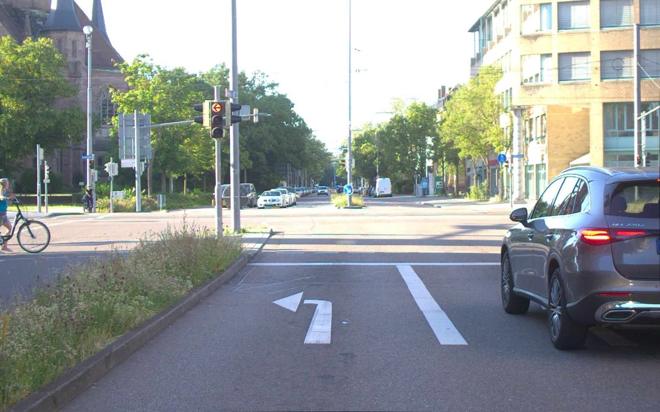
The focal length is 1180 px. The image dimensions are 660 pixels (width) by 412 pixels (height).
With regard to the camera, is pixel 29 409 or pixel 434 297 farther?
pixel 434 297

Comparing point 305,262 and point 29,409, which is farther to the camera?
point 305,262

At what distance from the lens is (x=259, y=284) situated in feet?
55.8

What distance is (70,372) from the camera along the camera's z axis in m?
8.36

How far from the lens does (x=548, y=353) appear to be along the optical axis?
10.5 metres

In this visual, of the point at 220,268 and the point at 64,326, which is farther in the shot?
the point at 220,268

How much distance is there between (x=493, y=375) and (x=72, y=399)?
330 cm

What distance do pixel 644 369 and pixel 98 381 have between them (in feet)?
14.1

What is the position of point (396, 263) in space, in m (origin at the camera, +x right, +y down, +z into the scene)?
(1.21, 1.09, 20.82)

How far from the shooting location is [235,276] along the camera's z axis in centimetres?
1732

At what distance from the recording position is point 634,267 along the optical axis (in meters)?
9.61

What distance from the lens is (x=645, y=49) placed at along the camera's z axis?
79644 millimetres

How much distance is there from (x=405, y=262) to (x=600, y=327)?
1148cm

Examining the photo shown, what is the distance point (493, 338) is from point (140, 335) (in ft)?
11.0

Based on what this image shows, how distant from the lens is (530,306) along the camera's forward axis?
13050 mm

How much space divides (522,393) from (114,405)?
9.49 feet

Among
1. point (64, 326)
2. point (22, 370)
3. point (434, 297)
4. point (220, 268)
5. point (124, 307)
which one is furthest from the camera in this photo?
point (220, 268)

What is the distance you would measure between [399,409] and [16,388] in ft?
8.21

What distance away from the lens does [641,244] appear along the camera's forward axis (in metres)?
9.61

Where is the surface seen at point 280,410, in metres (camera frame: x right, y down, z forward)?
(-0.32, 1.38, 7.85)

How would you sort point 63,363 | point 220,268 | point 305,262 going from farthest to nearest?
point 305,262
point 220,268
point 63,363

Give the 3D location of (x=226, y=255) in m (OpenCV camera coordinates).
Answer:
(-1.49, 0.79, 17.43)

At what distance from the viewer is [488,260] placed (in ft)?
70.9
